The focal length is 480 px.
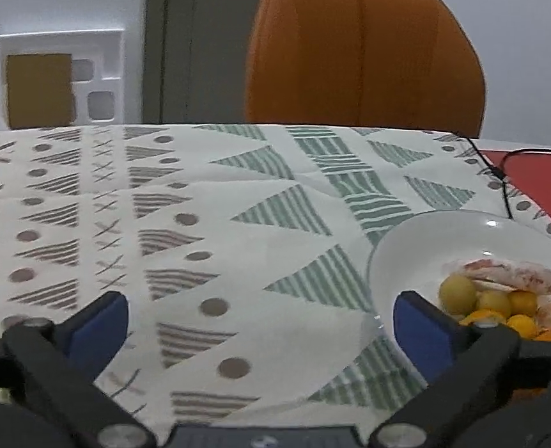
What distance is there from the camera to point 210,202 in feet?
1.293

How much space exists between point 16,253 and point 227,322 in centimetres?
16.3

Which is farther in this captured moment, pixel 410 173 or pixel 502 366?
pixel 410 173

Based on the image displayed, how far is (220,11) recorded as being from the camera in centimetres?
155.8

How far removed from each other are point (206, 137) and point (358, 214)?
0.186 m

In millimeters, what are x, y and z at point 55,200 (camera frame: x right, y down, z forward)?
(-184, -17, 369)

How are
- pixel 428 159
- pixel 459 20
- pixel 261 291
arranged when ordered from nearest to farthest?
pixel 261 291 < pixel 428 159 < pixel 459 20

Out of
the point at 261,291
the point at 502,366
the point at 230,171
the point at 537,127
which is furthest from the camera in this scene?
the point at 537,127

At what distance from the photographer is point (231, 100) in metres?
1.765

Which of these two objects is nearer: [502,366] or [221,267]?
[502,366]

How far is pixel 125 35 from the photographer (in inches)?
59.80

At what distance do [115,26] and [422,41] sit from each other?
3.722 feet

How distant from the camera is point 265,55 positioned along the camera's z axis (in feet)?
2.181

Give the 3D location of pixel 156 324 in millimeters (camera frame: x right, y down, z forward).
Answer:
(-72, 62, 280)

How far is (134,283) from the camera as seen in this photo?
302 millimetres

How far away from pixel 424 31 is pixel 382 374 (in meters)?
0.721

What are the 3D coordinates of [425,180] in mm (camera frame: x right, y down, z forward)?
(155, -44, 475)

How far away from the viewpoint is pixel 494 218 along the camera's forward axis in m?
0.363

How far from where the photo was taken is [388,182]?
461 mm

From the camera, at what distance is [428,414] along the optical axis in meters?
0.068

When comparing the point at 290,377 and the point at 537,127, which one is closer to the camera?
the point at 290,377

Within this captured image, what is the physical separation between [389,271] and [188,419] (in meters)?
0.160

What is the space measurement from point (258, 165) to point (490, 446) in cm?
40.4
